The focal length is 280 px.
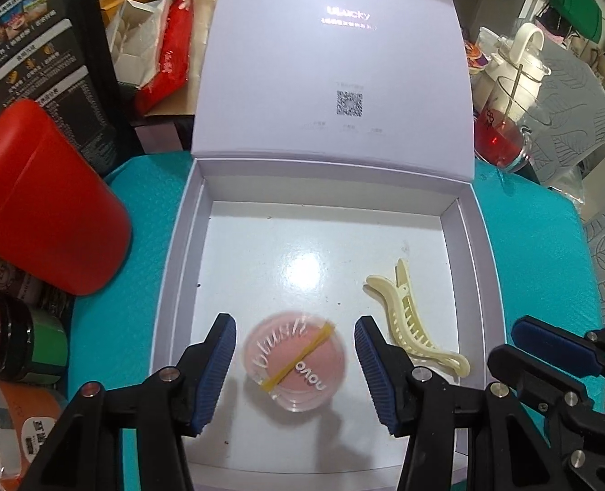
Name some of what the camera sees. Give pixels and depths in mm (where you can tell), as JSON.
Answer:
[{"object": "pink blush pot", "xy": [296, 362], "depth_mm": 107}, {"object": "red canister", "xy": [40, 200]}, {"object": "teal mat", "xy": [135, 285], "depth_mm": 199}, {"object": "white box", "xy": [185, 258], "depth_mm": 176}]

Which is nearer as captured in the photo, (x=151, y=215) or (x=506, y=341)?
(x=506, y=341)

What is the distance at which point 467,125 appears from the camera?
0.613 ft

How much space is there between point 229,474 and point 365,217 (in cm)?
23.3

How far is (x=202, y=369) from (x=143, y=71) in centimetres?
24.5

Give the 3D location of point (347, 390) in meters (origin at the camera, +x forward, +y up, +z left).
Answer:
(0.178, -0.103, -0.033)

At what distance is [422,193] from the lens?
8.42 inches

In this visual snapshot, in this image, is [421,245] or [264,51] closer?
[264,51]

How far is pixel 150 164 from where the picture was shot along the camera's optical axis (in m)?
0.241

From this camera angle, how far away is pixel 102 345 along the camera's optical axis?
17.6cm

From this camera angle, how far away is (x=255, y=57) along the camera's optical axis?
172 mm

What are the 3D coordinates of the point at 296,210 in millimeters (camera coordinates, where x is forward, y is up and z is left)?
(234, 29, 5)

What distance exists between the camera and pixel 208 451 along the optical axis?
149mm

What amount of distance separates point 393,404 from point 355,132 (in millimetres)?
173

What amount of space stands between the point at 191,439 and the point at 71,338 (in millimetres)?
140

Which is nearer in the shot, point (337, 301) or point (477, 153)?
point (337, 301)

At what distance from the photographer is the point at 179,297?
16.7 cm

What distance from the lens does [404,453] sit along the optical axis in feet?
0.517
